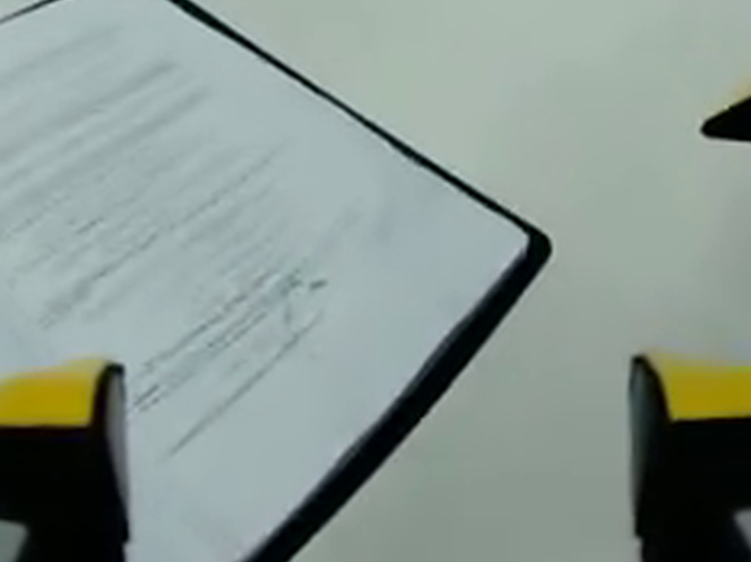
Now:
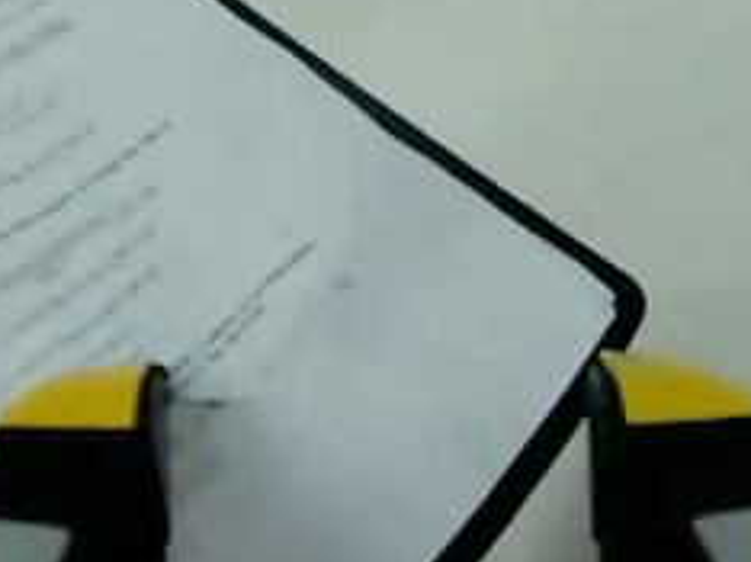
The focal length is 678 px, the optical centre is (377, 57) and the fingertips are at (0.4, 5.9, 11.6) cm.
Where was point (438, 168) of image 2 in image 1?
[431, 174]
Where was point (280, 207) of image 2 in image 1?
[341, 196]
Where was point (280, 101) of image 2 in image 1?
[337, 137]
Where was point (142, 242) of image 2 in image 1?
[271, 212]
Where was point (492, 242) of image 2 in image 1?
[456, 215]
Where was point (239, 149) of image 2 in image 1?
[317, 164]
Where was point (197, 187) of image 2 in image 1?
[297, 184]
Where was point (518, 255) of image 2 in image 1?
[472, 222]
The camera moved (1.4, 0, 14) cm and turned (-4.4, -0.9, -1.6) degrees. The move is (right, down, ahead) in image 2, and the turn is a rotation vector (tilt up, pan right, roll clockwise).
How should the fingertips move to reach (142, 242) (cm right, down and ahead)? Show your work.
In image 1: (271, 212)
Lens distortion: too large to triangulate
Estimated depth ≈ 14.5 cm
Right of the camera ≈ -5.4 cm
Down from the camera ≈ 4.2 cm
Offset = (right, down, depth) - fingertips = (-5.4, 4.2, 14.5) - (0.4, 5.9, 11.6) = (-5.8, -1.7, 2.9) cm
Would the fingertips close on that exact spot? no
